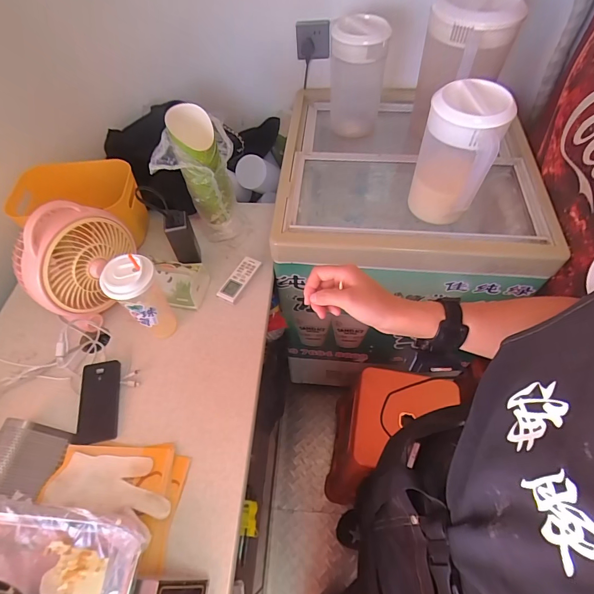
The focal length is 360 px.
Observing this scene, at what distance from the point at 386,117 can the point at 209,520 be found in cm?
101.1

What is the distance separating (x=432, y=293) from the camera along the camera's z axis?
32.79 inches

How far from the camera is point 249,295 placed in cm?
80.4

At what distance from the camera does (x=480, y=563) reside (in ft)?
0.884

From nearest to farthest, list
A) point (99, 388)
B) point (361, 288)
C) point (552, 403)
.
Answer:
point (552, 403)
point (361, 288)
point (99, 388)

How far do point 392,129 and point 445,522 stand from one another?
0.949 m

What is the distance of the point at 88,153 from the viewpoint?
3.318 ft

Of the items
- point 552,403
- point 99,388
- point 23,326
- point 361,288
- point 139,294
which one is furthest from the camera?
point 23,326

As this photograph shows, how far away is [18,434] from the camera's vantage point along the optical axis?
57.6 cm

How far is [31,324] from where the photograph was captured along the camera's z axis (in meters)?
0.765

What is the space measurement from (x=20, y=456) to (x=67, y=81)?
0.795 m

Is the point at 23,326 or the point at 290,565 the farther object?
the point at 290,565

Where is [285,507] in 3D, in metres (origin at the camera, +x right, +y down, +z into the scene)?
(-0.038, 0.734, 1.268)

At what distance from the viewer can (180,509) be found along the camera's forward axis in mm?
579

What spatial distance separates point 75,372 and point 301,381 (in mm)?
881

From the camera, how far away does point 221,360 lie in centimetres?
72.5

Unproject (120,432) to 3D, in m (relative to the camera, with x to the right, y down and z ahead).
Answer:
(-0.317, 0.243, 0.654)

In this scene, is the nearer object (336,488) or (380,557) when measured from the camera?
(380,557)

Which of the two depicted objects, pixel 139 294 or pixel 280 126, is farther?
pixel 280 126

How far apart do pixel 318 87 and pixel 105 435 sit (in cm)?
102.1

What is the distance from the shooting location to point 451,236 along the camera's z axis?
0.723 m

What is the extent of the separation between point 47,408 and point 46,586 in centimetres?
31.9

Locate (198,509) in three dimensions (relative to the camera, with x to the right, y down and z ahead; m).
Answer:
(-0.158, 0.340, 0.581)
